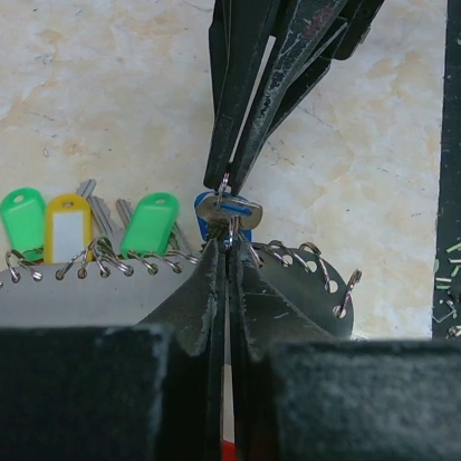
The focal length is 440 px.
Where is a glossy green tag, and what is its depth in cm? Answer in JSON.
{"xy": [155, 215], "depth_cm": 21.5}
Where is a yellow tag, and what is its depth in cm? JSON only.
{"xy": [68, 213], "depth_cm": 21.9}
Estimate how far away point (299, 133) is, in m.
0.265
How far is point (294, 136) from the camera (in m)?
0.264
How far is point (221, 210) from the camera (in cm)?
15.9
